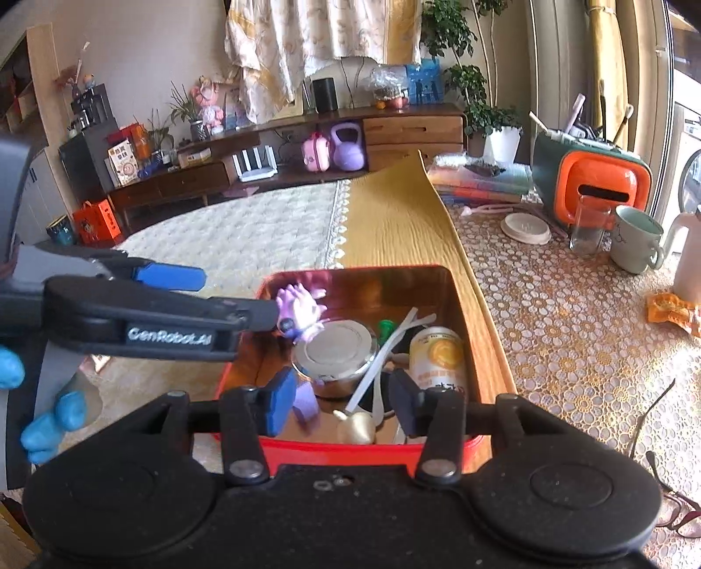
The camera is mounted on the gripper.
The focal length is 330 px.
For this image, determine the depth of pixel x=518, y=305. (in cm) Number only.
33.3
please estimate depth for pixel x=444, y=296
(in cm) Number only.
30.5
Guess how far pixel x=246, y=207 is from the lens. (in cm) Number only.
64.6
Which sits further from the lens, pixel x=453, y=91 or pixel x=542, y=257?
pixel x=453, y=91
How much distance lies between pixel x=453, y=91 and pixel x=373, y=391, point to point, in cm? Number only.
182.3
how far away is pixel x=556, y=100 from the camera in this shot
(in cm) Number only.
110.2
